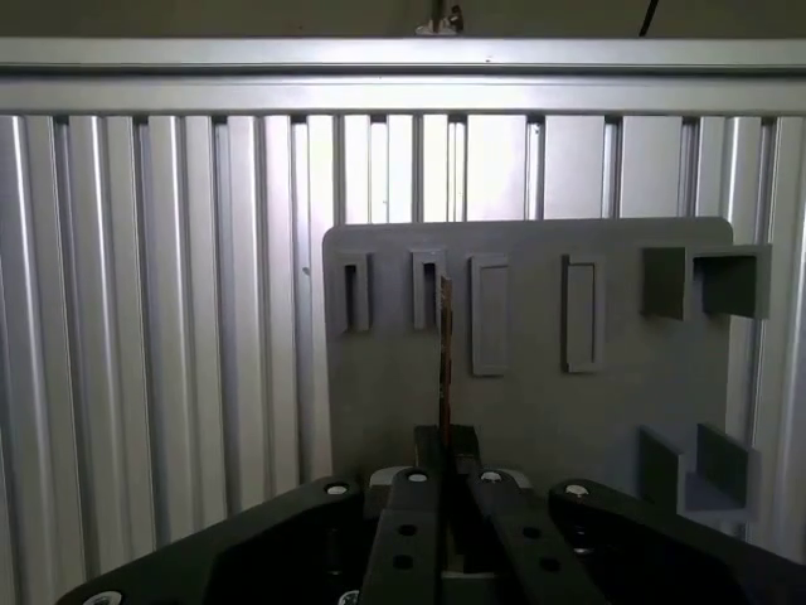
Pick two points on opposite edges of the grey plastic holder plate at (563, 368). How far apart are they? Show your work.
Real size ≈ 20.5 cm
Opposite edges: (329, 361), (727, 355)
Size in pixels = √((727 − 329)² + (361 − 355)²) = 398 px
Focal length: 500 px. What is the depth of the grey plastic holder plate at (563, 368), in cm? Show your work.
Distance = focal length × real size / size in pixels = 500 × 20.5 / 398 = 25.8 cm
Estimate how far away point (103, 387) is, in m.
0.261
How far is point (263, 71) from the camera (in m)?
0.246
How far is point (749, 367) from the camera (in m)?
0.262
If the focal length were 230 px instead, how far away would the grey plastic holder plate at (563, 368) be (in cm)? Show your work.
Distance = focal length × real size / size in pixels = 230 × 20.5 / 398 = 11.8 cm
